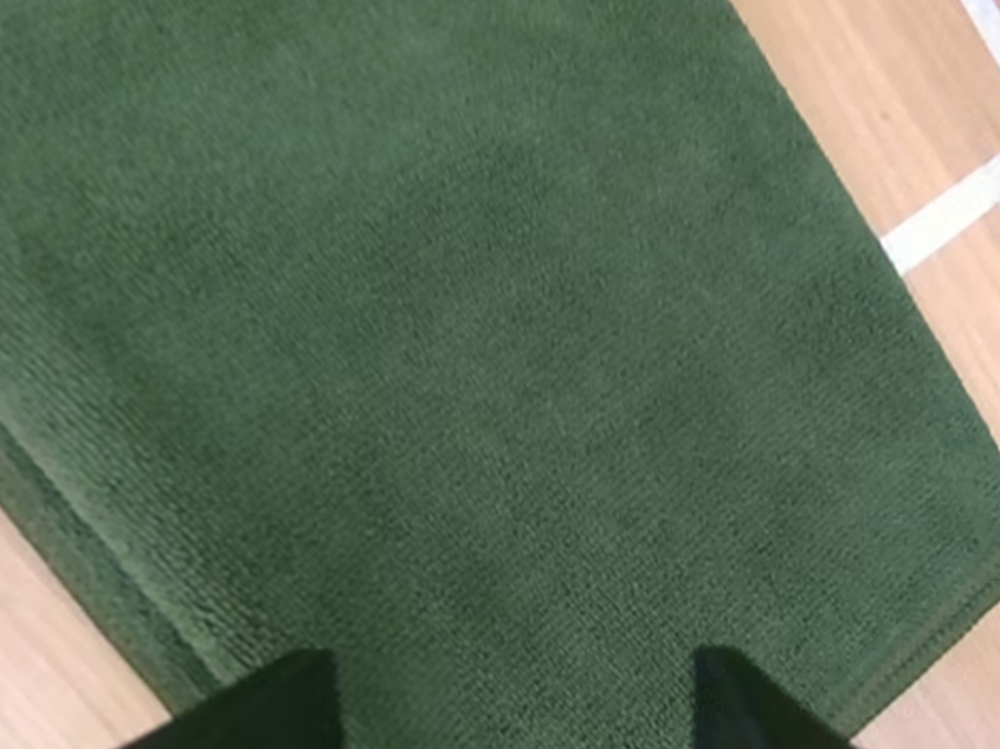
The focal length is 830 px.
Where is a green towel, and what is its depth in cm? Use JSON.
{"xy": [435, 324], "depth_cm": 17.8}
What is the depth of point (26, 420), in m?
0.157
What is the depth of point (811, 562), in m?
0.202
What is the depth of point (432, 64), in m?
0.181
